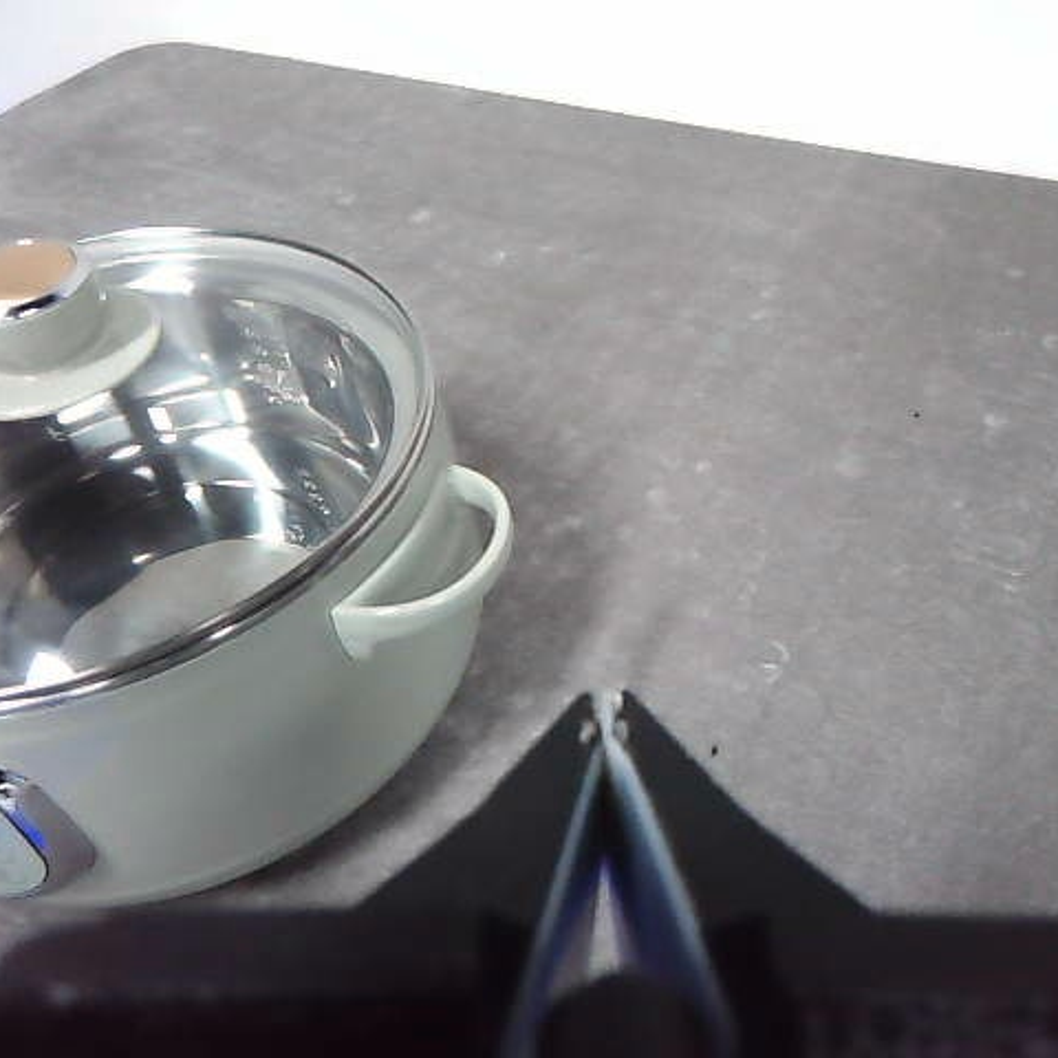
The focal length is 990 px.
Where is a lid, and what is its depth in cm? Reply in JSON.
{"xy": [146, 444], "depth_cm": 43.8}
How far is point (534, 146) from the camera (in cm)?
76.6
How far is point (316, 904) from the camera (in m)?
0.360
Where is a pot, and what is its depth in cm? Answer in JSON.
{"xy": [214, 726], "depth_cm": 29.5}
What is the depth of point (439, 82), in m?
0.856
